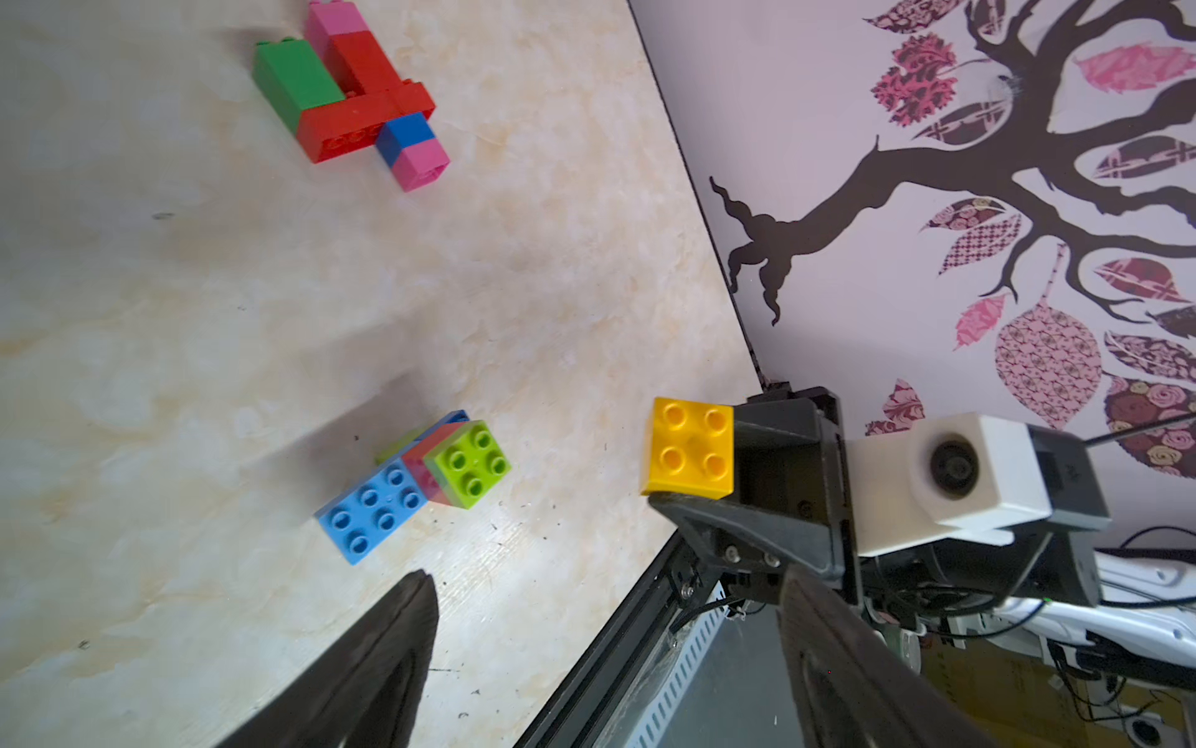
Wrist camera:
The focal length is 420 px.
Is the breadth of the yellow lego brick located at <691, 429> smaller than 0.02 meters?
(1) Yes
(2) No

2

